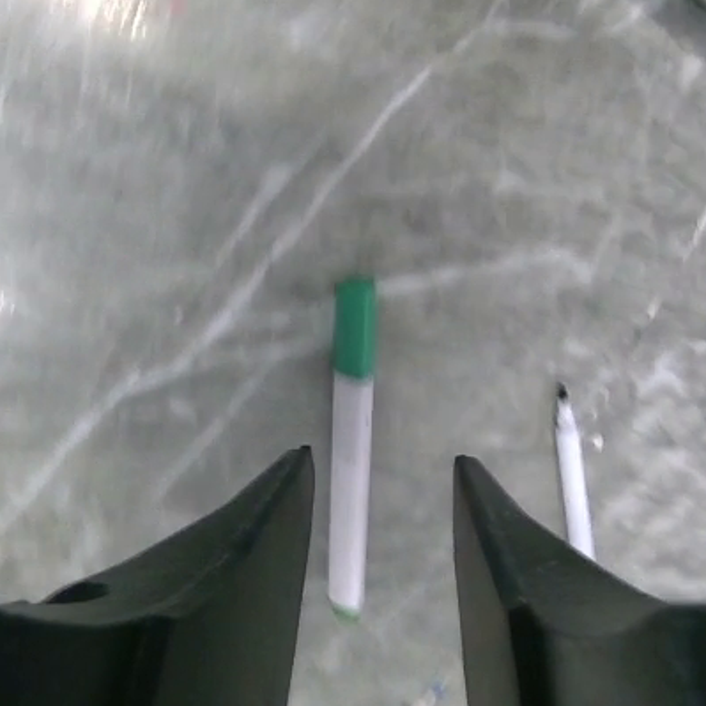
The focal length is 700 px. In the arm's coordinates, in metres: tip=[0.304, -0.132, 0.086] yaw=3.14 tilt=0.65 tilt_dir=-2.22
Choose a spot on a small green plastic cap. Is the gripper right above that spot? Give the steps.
Small green plastic cap: at (353, 351)
Going straight down, the gripper lands at: (292, 359)
Gap right in the image ≈ 0.017 m
Gap up in the image ≈ 0.003 m
Image right, in the arm's axes = (cos(yaw), sin(yaw)) = (cos(3.14), sin(3.14)) = (-1.000, 0.002)
Image up, in the arm's axes = (-sin(yaw), cos(yaw)) = (-0.002, -1.000)
Move = gap right · image right + gap up · image up = 0.017 · (-1.000, 0.002) + 0.003 · (-0.002, -1.000) = (-0.017, -0.003) m
New position = tip + move = (0.304, -0.132) + (-0.017, -0.003) = (0.287, -0.135) m
Length of the move = √((-0.017)² + (-0.003)²) = 0.017 m
Lined up (within 0.02 m)? 0.017 < 0.02, so yes
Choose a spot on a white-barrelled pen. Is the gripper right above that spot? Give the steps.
White-barrelled pen: at (568, 448)
Going straight down, the gripper lands at: (292, 359)
Gap right in the image ≈ 0.101 m
Gap up in the image ≈ -0.047 m
Image right, in the arm's axes = (cos(yaw), sin(yaw)) = (cos(3.14), sin(3.14)) = (-1.000, 0.002)
Image up, in the arm's axes = (-sin(yaw), cos(yaw)) = (-0.002, -1.000)
Move = gap right · image right + gap up · image up = 0.101 · (-1.000, 0.002) + (-0.047) · (-0.002, -1.000) = (-0.101, 0.047) m
New position = tip + move = (0.304, -0.132) + (-0.101, 0.047) = (0.203, -0.085) m
Length of the move = √((-0.101)² + 0.047²) = 0.111 m
Lined up (within 0.02 m)? 0.111 ≥ 0.02, so no
